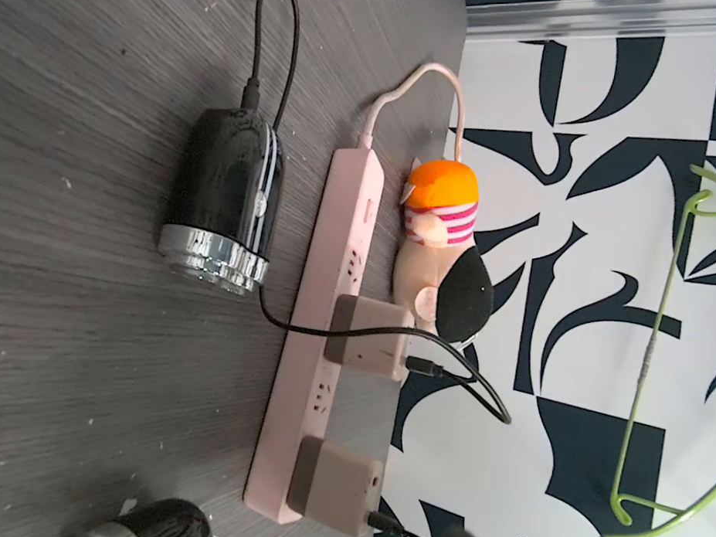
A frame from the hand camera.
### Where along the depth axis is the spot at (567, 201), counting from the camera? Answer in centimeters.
73.4 cm

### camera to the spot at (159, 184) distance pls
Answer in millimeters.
196 mm

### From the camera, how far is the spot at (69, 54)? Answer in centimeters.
14.7 cm

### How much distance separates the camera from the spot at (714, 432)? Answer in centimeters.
64.8 cm

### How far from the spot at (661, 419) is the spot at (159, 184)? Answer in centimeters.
64.9 cm

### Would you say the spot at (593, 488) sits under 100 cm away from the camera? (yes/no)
Yes

